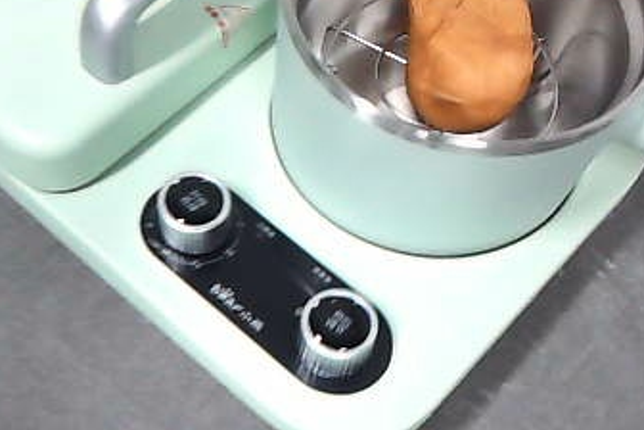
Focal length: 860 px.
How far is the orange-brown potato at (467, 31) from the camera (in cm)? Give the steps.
Real size ≈ 4.8 cm
Edge pixels: (411, 30), (532, 33)
Size in pixels = √((532 − 411)² + (33 − 30)²) = 121 px
Distance from the camera = focal length × real size / size in pixels = 860 × 4.8 / 121 = 34.1 cm
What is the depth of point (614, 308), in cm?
45.4
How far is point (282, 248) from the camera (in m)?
0.395
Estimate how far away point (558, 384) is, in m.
0.433
